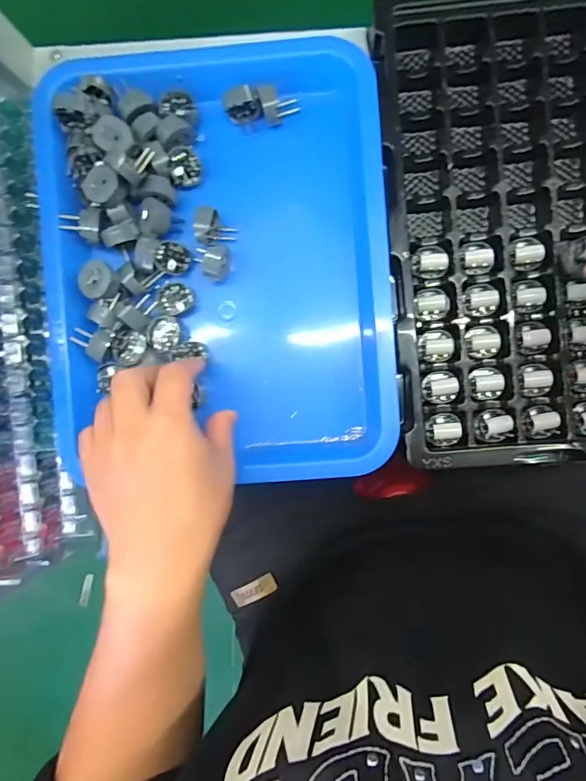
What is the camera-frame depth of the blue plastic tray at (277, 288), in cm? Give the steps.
Edge pixels: (238, 43), (241, 485)
Physical size parallel to the image plane ≈ 35.4 cm
Size in pixels = √((241 − 238)² + (485 − 43)²) = 442 px
Focal length ≈ 460 px
Distance = focal length × physical size / size in pixels = 460 × 35.4 / 442 = 36.8 cm
